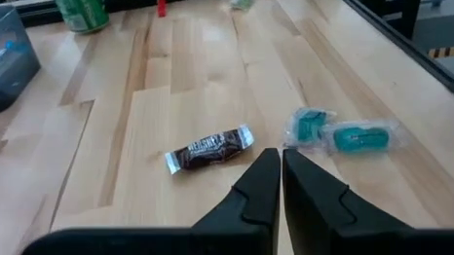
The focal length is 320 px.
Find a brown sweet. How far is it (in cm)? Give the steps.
Location: (208, 152)
Opposite edges: (167, 162), (253, 137)
Span in pixels = sqrt((253 - 167)^2 + (162 - 137)^2) = 90 px
Actual span: about 7.5 cm
Distance from the camera = focal length * actual span / span in pixels = 320 * 7.5 / 90 = 26.7 cm
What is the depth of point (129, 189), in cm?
25.4
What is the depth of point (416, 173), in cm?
23.4
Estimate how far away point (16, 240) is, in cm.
22.7
